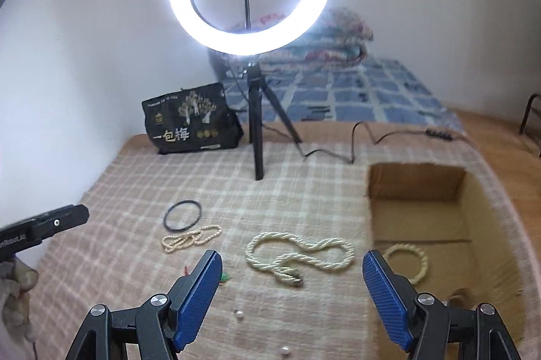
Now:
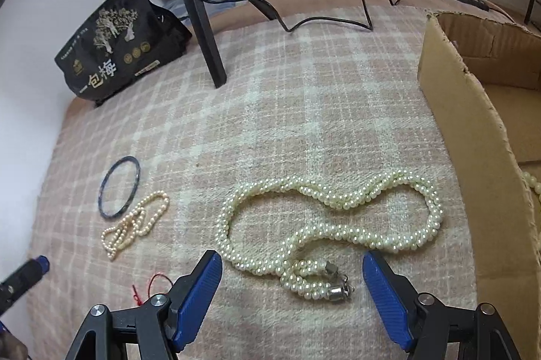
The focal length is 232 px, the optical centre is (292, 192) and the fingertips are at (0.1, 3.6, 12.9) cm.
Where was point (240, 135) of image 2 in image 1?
[267, 210]
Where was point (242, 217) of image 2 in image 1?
[260, 246]
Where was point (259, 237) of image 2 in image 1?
[266, 255]
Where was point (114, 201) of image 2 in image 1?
[178, 222]
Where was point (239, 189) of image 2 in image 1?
[262, 234]
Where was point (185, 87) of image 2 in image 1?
[236, 172]
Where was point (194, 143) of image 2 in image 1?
[241, 207]
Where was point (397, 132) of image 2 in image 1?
[342, 223]
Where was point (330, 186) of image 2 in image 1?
[304, 240]
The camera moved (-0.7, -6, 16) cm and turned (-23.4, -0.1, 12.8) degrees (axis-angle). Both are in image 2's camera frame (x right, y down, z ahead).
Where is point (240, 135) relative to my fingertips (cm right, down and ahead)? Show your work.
Match in image 1: (267, 210)
Lens distortion: small
Without the rotation = (267, 210) rotated by (23.4, 0.1, -12.8) degrees = (260, 119)
Disparity in x = 260 − 240 = 20 px
Pixels from centre = 260 − 292 = -32 px
Depth = (focal length × move right − pixels from centre × move ahead) ÷ disparity = (232 × (-0.7) − (-32) × 16) ÷ 20 = (-162.4 − (-512)) ÷ 20 = 349.6 ÷ 20 = 17.5 cm
Right of the camera ≈ -4.1 cm
Down from the camera ≈ -4.4 cm
Offset = (right, down, depth) − fingertips = (-4.1, -4.4, 17.5) − (0.1, 3.6, 12.9) = (-4.2, -8.0, 4.6) cm
Would closing now pinch that exact spot? no
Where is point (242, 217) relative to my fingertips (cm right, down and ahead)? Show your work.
Match in image 1: (260, 246)
Lens distortion: small
Without the rotation = (260, 246) rotated by (23.4, 0.1, -12.8) degrees = (263, 156)
Disparity in y = 156 − 217 = -61 px
Pixels from centre = 156 − 192 = -36 px
Depth = (focal length × move down − pixels from centre × move ahead) ÷ disparity = (232 × (-6) − (-36) × 16) ÷ (-61) = (-1392 − (-576)) ÷ (-61) = -816 ÷ (-61) = 13.4 cm
Right of the camera = (x − centre x) × depth ÷ focal length = (242 − 292) × 13.4 ÷ 232 = -2.9 cm
Down from the camera = (y − centre y) × depth ÷ focal length = (217 − 192) × 13.4 ÷ 232 = 1.4 cm
Offset = (right, down, depth) − fingertips = (-2.9, 1.4, 13.4) − (0.1, 3.6, 12.9) = (-3.0, -2.2, 0.5) cm
Would closing now pinch that exact spot? no
